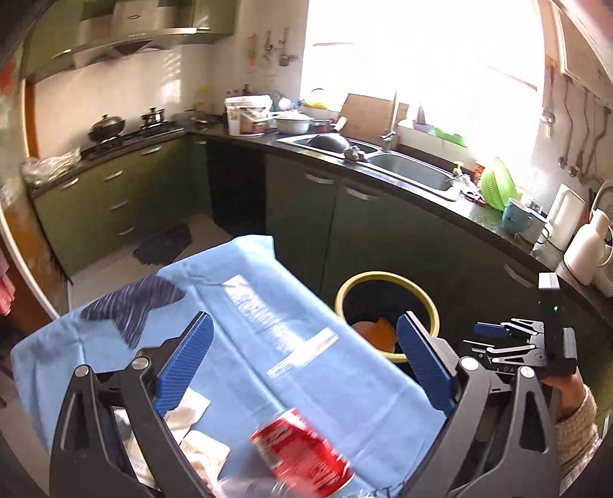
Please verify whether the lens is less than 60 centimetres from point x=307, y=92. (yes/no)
no
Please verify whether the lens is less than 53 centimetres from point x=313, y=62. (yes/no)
no
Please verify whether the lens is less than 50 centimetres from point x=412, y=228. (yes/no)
no
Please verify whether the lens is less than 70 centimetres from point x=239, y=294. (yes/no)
yes
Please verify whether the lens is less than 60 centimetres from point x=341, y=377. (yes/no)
yes
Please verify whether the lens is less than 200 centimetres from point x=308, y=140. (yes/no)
yes
